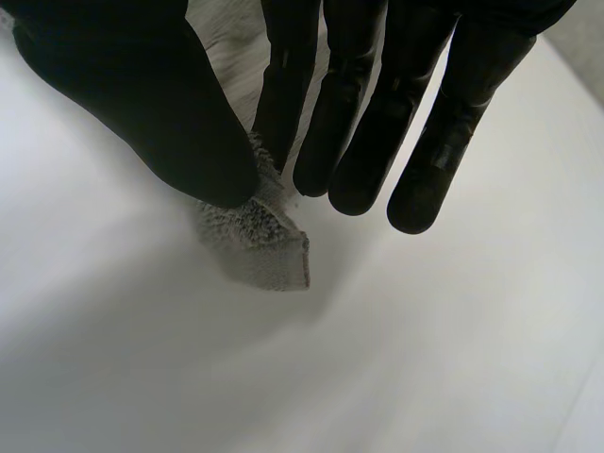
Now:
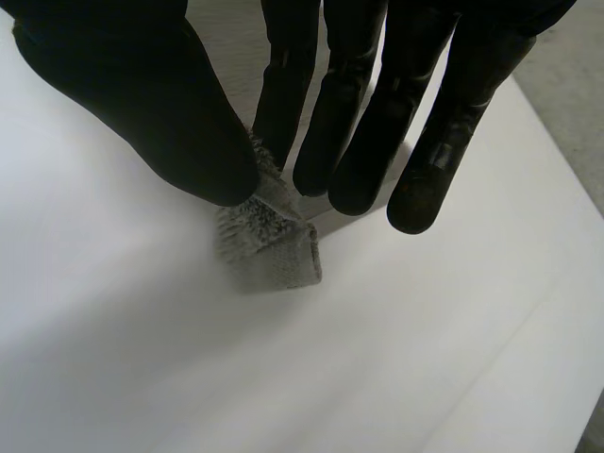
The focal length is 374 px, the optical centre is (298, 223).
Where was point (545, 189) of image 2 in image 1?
[600, 159]
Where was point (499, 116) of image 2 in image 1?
[536, 79]
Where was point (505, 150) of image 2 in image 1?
[549, 116]
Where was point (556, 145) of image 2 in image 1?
[602, 110]
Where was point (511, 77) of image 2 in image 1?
[542, 38]
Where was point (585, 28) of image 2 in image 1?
out of view
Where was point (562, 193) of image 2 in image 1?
out of view
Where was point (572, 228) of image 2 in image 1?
out of view
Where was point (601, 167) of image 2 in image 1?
out of view
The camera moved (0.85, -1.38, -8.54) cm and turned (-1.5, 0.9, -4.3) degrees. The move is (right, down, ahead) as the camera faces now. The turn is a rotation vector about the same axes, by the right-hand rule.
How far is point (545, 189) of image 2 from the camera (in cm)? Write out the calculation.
In image 1: (600, 159)
Lens distortion: small
With the camera's turn undone = (600, 159) rotated by (1.5, -0.9, 4.3) degrees = (596, 172)
Disparity in x = 596 - 545 = 51 px
Pixels from centre = 596 - 298 = 298 px
Depth = (focal length * move right - pixels from centre * move ahead) / disparity = (374 * 0.85 - 298 * (-8.54)) / 51 = (317.9 - (-2544.92)) / 51 = 2862.82 / 51 = 56.1 cm
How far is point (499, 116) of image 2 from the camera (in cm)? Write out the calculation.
In image 1: (536, 79)
Lens distortion: small
With the camera's turn undone = (536, 79) rotated by (1.5, -0.9, 4.3) degrees = (541, 87)
Disparity in x = 541 - 499 = 42 px
Pixels from centre = 541 - 298 = 243 px
Depth = (focal length * move right - pixels from centre * move ahead) / disparity = (374 * 0.85 - 243 * (-8.54)) / 42 = (317.9 - (-2075.22)) / 42 = 2393.12 / 42 = 57.0 cm
